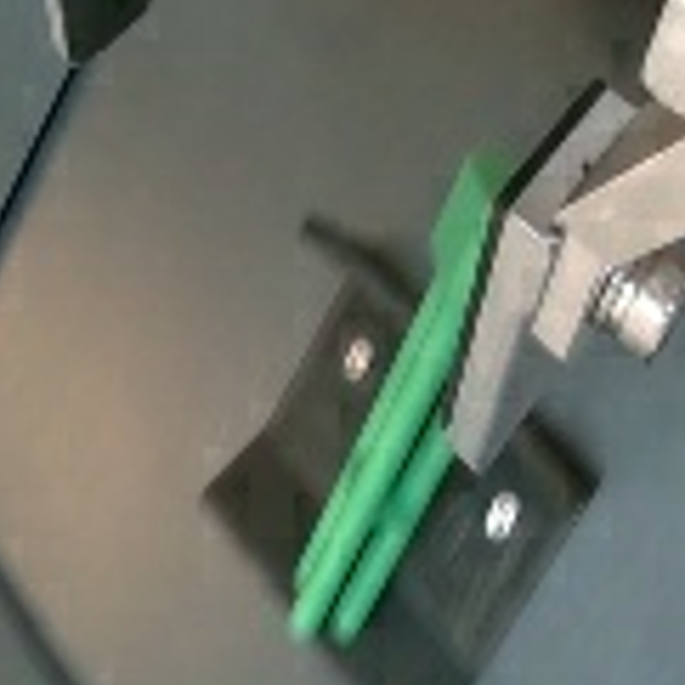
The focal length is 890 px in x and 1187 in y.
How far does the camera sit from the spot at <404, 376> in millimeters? 309 mm
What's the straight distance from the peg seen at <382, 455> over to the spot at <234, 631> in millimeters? 140 mm
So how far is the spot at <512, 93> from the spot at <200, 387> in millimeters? 170 mm
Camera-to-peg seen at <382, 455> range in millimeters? 304 mm
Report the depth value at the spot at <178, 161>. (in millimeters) 423 mm
